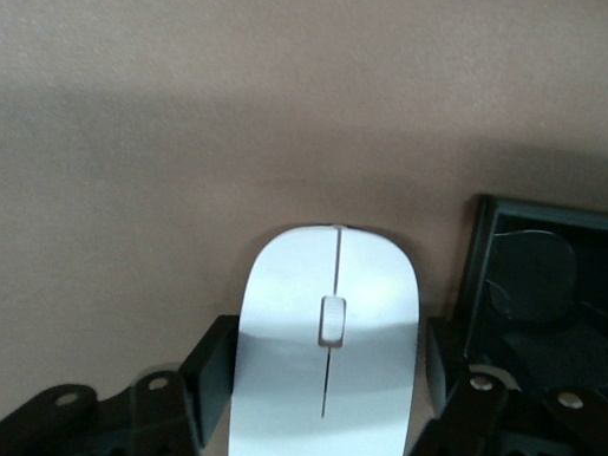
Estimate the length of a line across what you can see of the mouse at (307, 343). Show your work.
True span ≈ 5.6 cm
Opposite edges: (239, 339), (416, 351)
Span in the image = √((416 - 239)² + (351 - 339)²) = 177 px
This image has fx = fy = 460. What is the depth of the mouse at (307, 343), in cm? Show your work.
Distance from the camera = focal length × true span / span in the image = 460 × 5.6 / 177 = 14.6 cm
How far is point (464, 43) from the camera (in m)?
0.148
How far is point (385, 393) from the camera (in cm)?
14.7
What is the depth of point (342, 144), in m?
0.149
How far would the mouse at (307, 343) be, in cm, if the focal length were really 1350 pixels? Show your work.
Distance from the camera = focal length × true span / span in the image = 1350 × 5.6 / 177 = 42.7 cm
